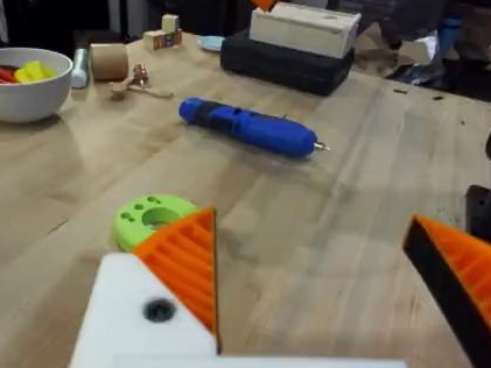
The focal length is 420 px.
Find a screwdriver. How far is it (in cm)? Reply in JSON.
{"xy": [244, 125], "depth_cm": 58.4}
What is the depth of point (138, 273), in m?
0.145
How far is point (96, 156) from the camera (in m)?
0.544
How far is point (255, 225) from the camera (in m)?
0.460
